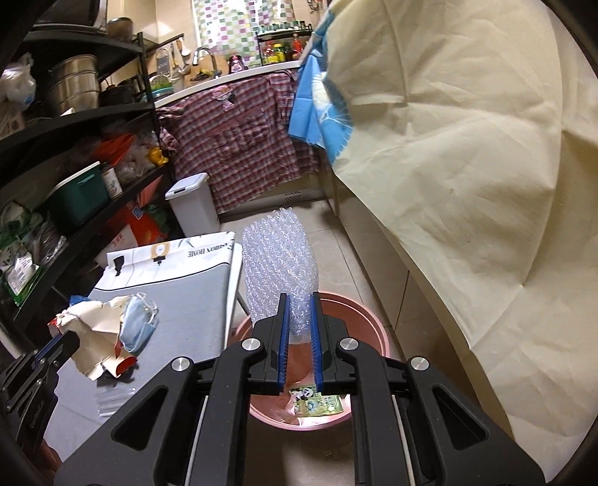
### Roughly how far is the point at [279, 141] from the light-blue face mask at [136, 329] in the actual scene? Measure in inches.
41.7

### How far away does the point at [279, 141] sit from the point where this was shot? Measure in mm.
1098

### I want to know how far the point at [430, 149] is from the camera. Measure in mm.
172

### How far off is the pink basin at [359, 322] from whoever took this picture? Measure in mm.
376

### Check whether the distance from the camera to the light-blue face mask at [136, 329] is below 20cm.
Nope

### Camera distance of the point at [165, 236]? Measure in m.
1.063

